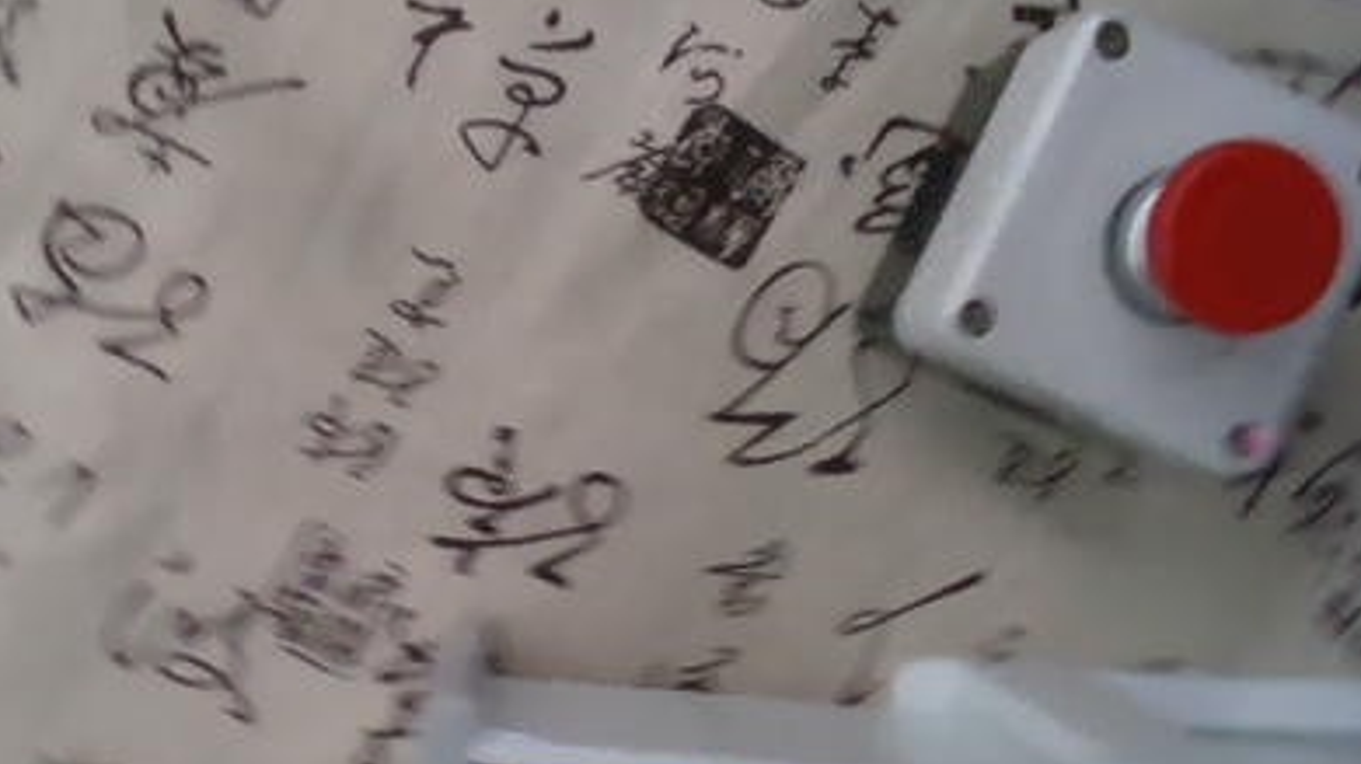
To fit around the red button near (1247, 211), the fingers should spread 3.2 centimeters.
